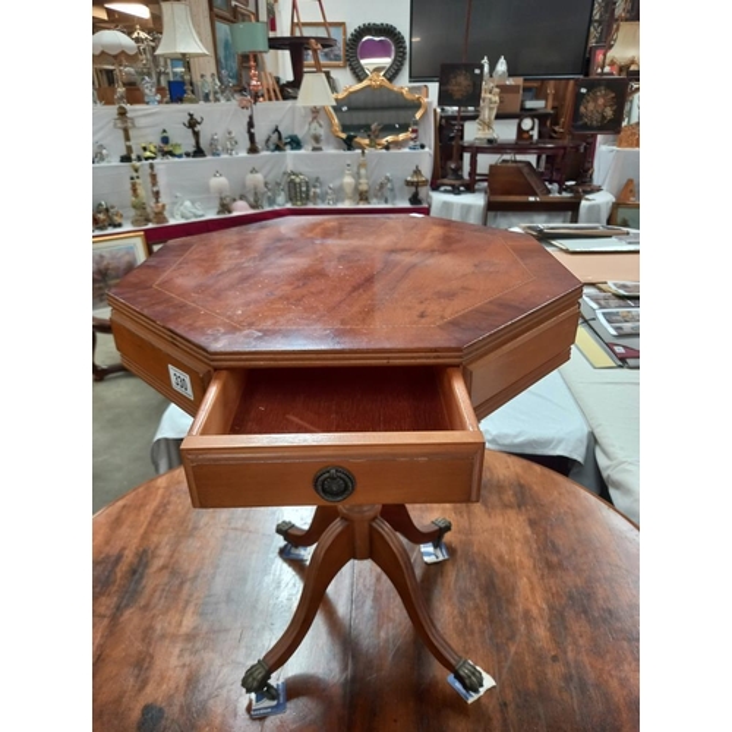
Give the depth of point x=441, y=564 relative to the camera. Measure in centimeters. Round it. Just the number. 97
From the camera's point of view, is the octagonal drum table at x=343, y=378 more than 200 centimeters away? No.
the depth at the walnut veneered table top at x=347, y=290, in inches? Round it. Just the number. 33
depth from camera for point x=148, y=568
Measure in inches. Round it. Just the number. 38
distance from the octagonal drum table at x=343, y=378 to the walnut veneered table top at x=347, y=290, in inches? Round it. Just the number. 4
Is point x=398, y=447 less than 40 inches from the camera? Yes.
